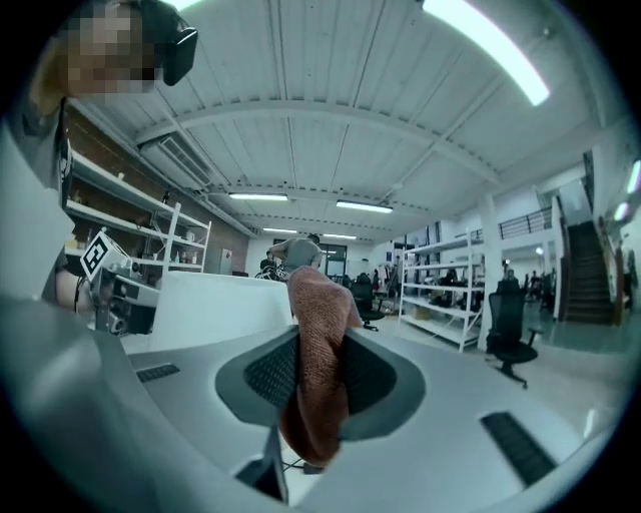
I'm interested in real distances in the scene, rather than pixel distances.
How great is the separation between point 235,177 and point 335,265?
3.780m

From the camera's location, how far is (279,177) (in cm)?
272.0

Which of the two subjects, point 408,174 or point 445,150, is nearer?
point 445,150

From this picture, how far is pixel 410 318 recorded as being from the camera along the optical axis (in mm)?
3143

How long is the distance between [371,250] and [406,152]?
12.424ft

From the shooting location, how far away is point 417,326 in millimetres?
2984

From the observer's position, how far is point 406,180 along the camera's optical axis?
94.33 inches

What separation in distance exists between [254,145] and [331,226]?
339.5cm

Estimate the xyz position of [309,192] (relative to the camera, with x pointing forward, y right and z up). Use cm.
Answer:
(310.6, -26.2, 130.7)

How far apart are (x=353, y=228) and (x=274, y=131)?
3.751m

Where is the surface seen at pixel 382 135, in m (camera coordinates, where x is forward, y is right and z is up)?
(1.586, 0.773, 1.525)

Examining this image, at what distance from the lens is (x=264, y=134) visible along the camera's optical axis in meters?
1.688

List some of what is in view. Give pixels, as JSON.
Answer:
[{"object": "cloth", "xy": [322, 341]}, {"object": "shade", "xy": [216, 307]}]

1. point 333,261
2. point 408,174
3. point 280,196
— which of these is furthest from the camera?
point 333,261

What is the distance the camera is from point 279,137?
1758 millimetres

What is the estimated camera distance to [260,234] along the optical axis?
517.1 cm

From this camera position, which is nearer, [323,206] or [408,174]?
[408,174]

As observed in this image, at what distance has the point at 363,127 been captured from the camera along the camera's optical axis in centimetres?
151.2
